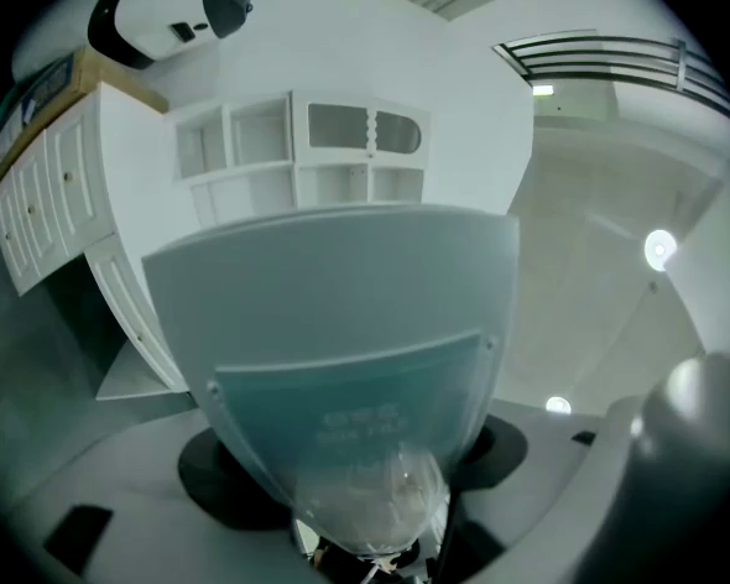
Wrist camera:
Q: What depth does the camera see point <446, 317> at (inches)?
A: 1.9 inches.
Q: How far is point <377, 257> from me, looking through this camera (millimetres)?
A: 43 millimetres.
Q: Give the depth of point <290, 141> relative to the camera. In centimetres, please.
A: 59.2 centimetres.
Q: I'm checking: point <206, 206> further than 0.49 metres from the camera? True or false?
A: True.
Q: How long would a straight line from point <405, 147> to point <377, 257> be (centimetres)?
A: 104.3 centimetres.
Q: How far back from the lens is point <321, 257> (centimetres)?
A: 4.1 centimetres.
